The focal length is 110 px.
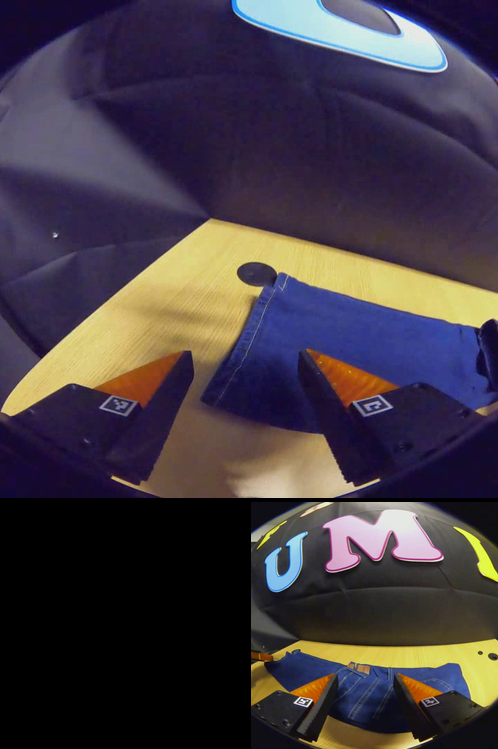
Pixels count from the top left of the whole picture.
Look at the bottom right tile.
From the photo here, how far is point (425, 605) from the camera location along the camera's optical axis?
313 millimetres

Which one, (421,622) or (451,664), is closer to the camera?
(451,664)

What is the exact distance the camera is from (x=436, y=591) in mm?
282

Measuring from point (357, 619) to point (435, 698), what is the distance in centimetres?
36.6

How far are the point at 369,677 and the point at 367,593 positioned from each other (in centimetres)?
27.6

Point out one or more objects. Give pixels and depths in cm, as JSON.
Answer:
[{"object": "jeans", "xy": [363, 700], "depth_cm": 17.4}]

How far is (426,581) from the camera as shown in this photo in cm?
27.5

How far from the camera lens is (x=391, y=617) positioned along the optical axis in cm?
36.3

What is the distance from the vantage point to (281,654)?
1.278 feet

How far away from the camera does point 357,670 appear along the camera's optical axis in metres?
0.27

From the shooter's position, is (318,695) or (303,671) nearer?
(318,695)

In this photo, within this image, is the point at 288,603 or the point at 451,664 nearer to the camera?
the point at 451,664

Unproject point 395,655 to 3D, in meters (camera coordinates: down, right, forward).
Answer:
(0.119, 0.077, 0.370)

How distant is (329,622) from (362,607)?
17.2 cm

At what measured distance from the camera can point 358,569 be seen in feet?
0.98

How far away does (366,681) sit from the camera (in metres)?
0.23

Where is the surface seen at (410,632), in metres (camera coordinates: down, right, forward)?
(0.026, 0.131, 0.378)

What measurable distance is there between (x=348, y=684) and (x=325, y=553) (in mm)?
467
